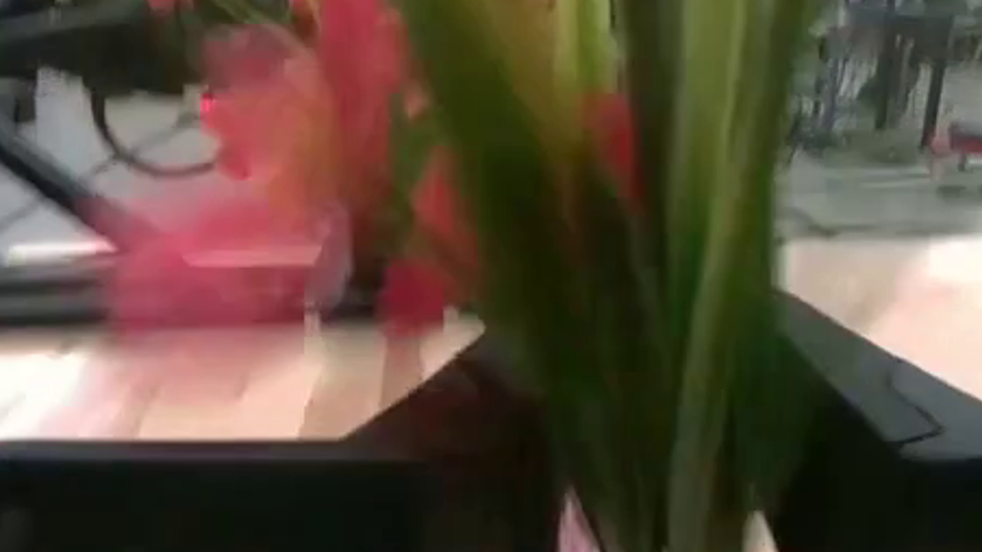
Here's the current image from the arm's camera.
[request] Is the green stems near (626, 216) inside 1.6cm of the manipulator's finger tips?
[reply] no
